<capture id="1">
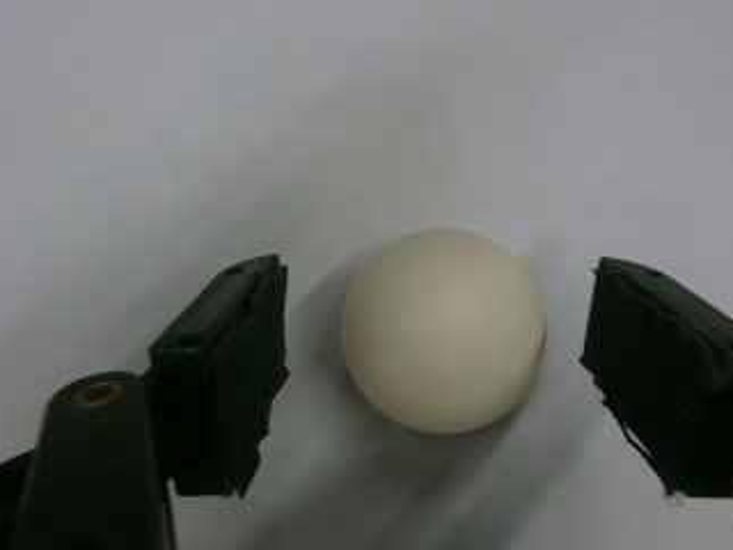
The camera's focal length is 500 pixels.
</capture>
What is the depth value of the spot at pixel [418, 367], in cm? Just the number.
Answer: 8.1
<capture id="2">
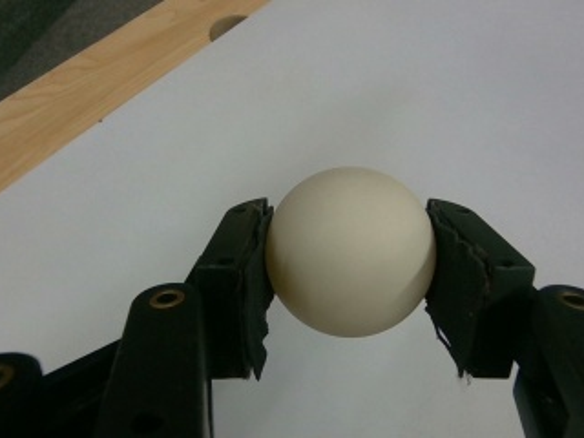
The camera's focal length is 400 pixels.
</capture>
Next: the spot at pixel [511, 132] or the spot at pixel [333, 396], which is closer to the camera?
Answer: spot at pixel [333, 396]
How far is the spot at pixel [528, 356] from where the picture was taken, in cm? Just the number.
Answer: 6.9
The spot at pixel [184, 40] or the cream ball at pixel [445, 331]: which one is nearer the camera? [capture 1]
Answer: cream ball at pixel [445, 331]
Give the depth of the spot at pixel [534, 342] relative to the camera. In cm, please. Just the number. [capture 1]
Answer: 8.5
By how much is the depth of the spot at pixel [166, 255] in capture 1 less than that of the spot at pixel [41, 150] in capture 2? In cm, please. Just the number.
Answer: 18.3
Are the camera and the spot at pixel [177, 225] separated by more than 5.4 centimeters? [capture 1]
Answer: yes
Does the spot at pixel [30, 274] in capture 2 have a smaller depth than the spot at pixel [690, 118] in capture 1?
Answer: no
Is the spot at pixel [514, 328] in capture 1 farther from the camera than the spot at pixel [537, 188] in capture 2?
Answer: no
